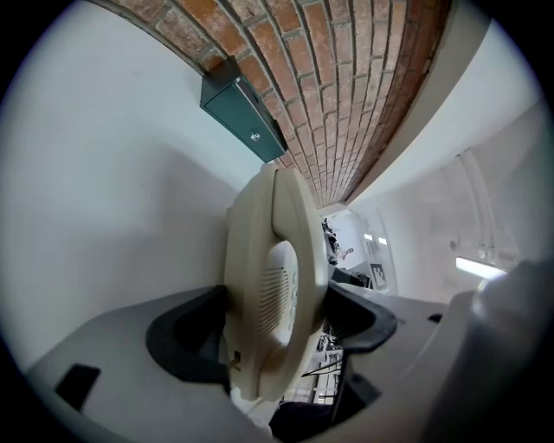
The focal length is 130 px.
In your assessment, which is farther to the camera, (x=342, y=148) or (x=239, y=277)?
(x=342, y=148)

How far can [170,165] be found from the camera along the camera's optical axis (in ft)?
0.33

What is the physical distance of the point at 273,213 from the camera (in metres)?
0.10

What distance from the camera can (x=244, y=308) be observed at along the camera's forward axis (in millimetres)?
82

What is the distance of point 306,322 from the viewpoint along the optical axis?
7.3 centimetres

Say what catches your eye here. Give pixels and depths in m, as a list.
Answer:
- cream handset [272, 278]: 0.096 m

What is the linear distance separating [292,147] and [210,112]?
1.490ft

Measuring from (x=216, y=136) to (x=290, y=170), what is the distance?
172mm

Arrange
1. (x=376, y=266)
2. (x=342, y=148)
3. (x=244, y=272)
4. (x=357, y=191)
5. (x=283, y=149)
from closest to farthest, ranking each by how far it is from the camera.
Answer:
(x=244, y=272) → (x=376, y=266) → (x=283, y=149) → (x=342, y=148) → (x=357, y=191)

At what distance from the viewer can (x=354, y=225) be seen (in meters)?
3.51

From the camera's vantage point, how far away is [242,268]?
0.298 ft

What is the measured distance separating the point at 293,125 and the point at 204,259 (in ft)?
1.70

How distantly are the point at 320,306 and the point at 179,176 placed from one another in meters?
0.17

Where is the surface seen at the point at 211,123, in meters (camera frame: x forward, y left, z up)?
(0.177, 0.109, 0.170)

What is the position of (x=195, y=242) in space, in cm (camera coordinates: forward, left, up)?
(11.1, 7.6, -1.8)

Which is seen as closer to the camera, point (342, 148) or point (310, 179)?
point (342, 148)

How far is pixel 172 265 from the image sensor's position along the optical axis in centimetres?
8.5

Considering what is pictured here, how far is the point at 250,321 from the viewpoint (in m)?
0.08
